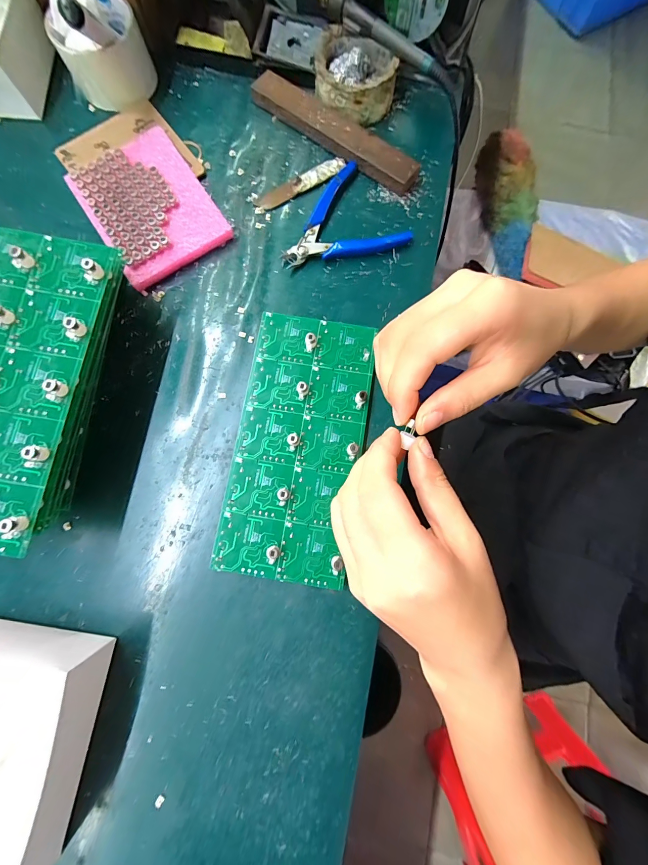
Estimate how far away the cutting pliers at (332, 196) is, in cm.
32.1
